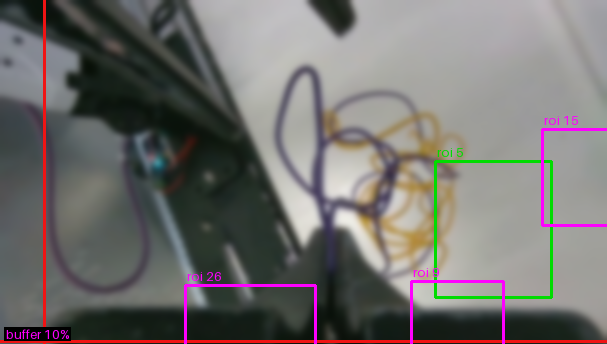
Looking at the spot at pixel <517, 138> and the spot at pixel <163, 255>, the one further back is the spot at pixel <163, 255>.
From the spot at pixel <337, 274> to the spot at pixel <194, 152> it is 38.1 centimetres.
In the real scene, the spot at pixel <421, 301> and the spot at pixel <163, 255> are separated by 28.8 centimetres, point to point.
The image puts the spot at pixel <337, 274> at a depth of 9.7 centimetres.
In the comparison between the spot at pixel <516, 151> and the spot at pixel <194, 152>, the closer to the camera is the spot at pixel <516, 151>.
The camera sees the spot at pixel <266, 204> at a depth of 41.6 centimetres.
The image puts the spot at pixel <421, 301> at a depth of 34.0 centimetres.
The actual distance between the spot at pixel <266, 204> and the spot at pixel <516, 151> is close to 24.2 centimetres.
